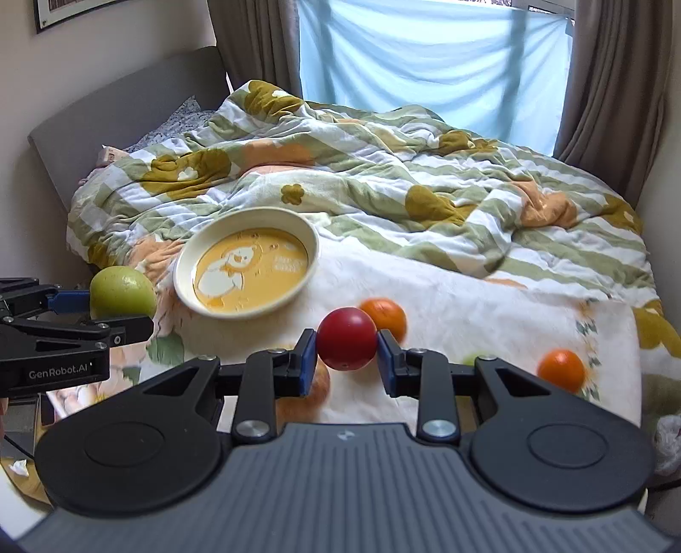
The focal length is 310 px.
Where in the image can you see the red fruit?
(347, 338)

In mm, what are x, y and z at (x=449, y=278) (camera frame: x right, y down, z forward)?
(135, 22, 393)

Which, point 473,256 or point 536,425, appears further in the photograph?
point 473,256

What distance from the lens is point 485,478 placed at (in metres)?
0.041

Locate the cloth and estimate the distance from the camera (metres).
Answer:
(468, 305), 0.351 metres

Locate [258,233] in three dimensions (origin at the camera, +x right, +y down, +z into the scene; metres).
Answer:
(-0.124, -0.041, 0.450)

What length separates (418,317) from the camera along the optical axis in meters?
0.344

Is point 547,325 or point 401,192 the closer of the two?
point 547,325

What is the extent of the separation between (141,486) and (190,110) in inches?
62.12

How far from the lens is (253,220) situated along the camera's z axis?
0.454 meters

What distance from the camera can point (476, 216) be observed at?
667mm

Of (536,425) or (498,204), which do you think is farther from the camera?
(498,204)

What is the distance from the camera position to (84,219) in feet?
2.498

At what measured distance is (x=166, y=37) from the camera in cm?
105.0

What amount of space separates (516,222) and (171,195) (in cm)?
99.4

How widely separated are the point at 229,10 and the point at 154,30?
0.388 m

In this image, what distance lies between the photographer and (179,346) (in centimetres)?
32.5

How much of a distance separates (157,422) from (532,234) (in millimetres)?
852

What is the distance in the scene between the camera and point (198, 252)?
0.413 meters
